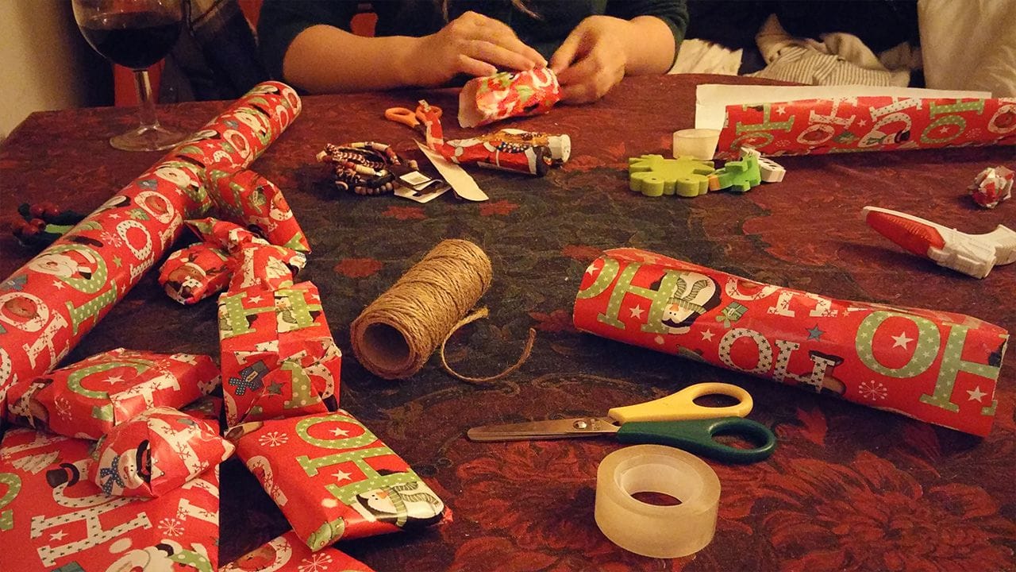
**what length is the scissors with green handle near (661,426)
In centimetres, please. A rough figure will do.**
17 centimetres

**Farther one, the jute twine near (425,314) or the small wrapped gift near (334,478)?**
the jute twine

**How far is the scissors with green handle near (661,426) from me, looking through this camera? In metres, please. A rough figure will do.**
0.63 metres

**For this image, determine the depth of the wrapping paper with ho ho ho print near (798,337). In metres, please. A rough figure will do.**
0.66 metres

